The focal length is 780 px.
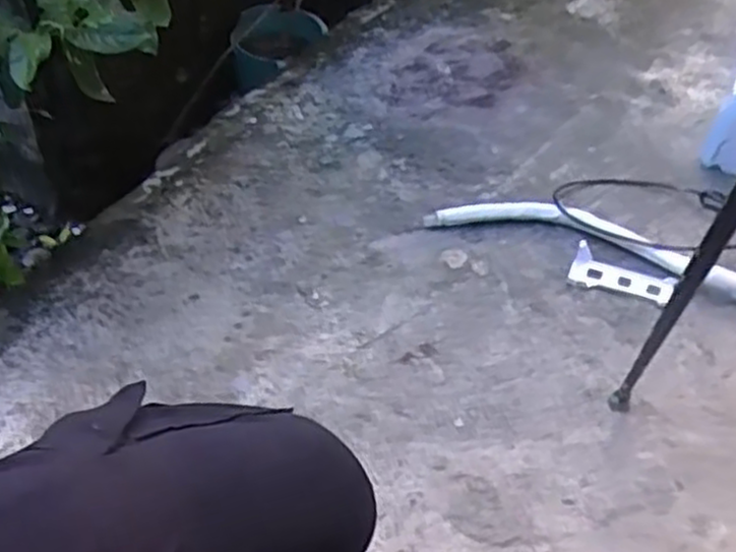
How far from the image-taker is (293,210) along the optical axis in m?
1.25

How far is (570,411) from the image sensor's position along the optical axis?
100.9 centimetres

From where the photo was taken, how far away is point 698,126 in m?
1.45

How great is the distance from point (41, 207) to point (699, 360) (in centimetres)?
136.3

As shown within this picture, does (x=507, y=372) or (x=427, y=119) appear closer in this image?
(x=507, y=372)

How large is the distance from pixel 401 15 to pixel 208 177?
0.72 meters

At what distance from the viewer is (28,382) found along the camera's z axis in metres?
0.98

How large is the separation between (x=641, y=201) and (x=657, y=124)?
9.27 inches

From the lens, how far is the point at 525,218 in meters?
1.25

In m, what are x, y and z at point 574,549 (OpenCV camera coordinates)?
(0.217, 0.292, 0.883)

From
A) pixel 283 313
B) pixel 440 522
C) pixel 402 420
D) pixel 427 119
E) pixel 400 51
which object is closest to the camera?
pixel 440 522

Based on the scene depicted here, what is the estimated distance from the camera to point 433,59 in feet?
5.30

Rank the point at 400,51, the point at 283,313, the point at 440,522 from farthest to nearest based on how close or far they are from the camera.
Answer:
1. the point at 400,51
2. the point at 283,313
3. the point at 440,522

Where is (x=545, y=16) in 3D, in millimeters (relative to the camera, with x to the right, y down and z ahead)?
(385, -572, 1777)

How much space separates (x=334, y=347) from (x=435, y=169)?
43.6 centimetres

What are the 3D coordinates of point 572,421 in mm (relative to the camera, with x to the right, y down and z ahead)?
(244, 176, 997)

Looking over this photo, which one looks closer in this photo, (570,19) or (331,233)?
(331,233)

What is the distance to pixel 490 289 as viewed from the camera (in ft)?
3.82

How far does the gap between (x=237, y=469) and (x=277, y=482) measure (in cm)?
2.9

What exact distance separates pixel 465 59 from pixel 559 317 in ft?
2.29

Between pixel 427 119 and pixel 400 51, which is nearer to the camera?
pixel 427 119

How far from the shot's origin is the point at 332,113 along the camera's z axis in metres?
1.45

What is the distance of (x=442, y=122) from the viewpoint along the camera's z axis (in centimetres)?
145.3
